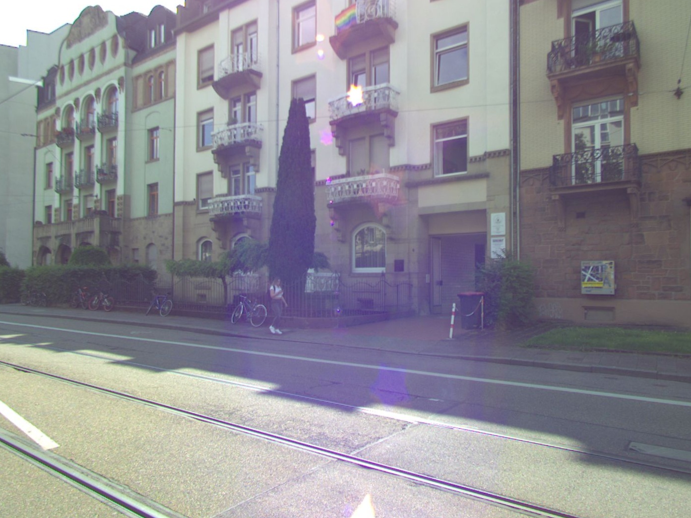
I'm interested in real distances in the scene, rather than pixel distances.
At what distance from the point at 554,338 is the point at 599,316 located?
542 cm

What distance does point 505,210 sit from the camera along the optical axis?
56.9 ft

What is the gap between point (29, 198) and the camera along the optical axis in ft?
150

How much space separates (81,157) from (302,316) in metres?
28.4

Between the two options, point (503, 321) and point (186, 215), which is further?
point (186, 215)

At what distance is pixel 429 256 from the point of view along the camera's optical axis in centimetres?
1992

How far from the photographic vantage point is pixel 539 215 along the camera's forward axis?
55.3 feet

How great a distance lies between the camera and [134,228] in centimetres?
3161

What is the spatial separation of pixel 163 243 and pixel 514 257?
68.7 feet

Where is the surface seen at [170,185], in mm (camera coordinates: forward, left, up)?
(29429, 10535, 4296)

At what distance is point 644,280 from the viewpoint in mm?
15050

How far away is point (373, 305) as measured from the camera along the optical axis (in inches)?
790

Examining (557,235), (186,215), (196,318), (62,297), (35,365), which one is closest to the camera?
(35,365)

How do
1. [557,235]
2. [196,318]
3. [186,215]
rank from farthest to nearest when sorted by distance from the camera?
[186,215], [196,318], [557,235]

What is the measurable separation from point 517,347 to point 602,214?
22.8 ft

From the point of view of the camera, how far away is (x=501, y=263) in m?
15.7

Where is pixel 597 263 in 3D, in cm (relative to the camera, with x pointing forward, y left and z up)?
(1549, -776, -14)

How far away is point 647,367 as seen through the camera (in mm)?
9039

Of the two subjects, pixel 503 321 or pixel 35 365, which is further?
pixel 503 321

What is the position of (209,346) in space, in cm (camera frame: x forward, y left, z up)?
(1159, 323, -201)

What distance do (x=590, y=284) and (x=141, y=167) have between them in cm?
2682

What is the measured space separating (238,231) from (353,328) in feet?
39.3

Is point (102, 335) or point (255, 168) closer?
point (102, 335)
